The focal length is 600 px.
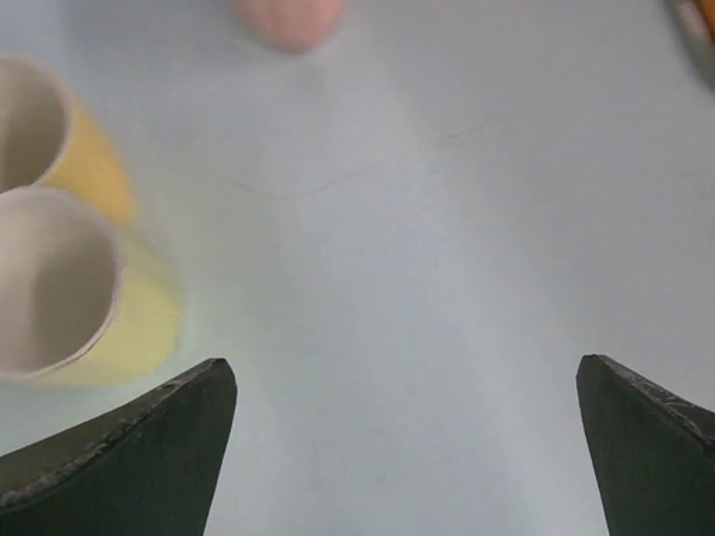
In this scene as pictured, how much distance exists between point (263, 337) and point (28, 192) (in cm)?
14.7

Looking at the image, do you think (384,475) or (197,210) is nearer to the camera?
(384,475)

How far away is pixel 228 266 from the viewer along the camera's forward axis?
37.7 cm

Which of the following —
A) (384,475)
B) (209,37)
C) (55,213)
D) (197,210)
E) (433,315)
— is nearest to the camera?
(55,213)

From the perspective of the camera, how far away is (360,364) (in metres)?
0.36

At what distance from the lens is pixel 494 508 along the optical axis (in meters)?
0.33

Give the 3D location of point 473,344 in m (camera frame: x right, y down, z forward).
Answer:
(0.070, 0.047, 0.358)

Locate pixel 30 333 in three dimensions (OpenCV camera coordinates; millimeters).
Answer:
(-142, 29, 273)

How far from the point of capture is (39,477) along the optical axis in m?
0.08

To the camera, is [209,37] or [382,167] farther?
[209,37]

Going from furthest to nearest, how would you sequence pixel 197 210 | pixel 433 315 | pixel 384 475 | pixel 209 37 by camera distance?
pixel 209 37 → pixel 197 210 → pixel 433 315 → pixel 384 475

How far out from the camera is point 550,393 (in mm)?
349

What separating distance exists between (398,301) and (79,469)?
0.29m

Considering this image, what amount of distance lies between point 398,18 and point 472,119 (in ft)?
0.29

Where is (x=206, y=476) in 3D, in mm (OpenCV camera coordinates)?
(-32, 45, 130)

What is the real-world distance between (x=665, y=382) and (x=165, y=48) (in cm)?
38.7

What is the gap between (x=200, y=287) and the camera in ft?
1.23

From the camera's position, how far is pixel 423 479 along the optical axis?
0.34 meters

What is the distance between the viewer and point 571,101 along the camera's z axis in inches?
15.65

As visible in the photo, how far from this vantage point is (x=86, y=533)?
0.277 feet

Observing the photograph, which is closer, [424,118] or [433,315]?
[433,315]

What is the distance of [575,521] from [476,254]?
168 mm

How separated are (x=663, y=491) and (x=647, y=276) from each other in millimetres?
303
